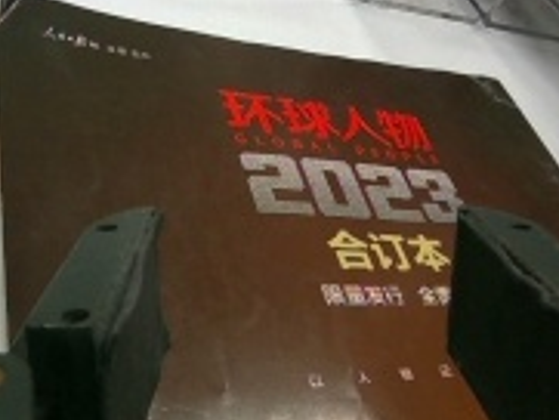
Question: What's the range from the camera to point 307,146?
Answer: 0.209 metres or so.

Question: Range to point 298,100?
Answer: Around 0.224 metres.

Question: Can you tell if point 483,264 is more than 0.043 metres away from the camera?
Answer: Yep

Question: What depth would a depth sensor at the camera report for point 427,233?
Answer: The depth is 0.205 metres.

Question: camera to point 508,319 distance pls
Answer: 0.087 metres or so.

